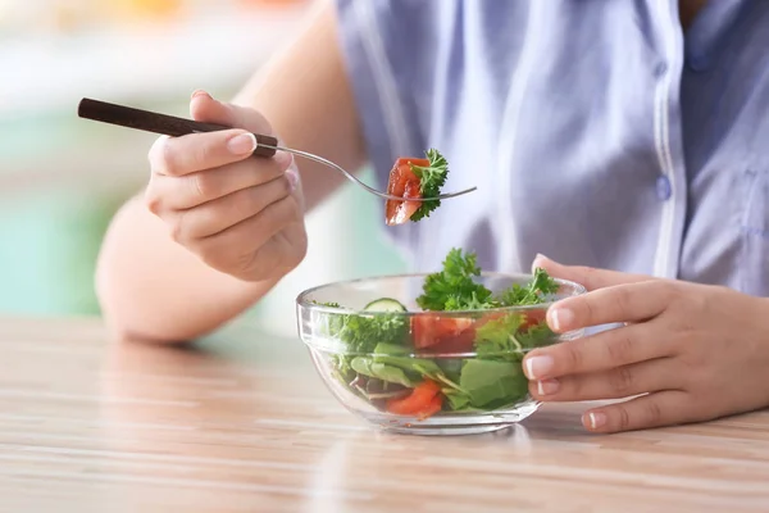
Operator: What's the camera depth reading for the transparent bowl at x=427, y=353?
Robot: 82.1 cm.
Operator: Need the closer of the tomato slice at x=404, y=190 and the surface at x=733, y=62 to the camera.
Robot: The tomato slice at x=404, y=190.
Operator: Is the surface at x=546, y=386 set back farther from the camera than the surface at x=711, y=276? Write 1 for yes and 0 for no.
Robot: 0
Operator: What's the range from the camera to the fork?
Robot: 89.1 cm.
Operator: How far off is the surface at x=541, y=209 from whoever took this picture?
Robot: 112.1 cm.
